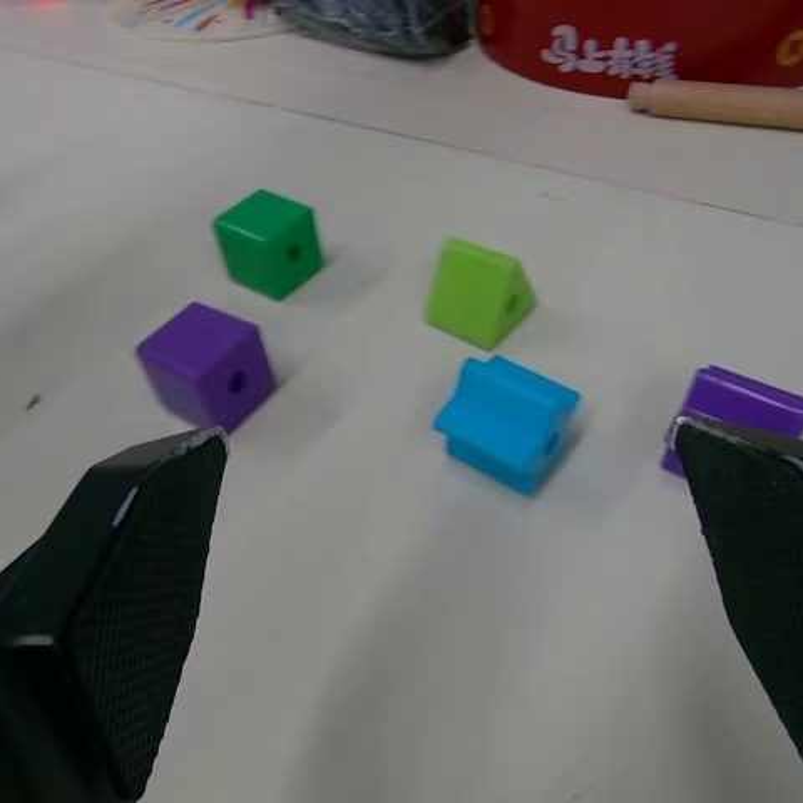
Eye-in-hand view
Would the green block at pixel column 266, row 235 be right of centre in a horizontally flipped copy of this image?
yes
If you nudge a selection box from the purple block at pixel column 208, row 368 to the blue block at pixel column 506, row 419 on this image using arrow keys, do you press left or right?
right
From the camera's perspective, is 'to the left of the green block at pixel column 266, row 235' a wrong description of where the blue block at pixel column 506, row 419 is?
yes
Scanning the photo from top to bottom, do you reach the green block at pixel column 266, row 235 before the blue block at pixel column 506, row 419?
yes
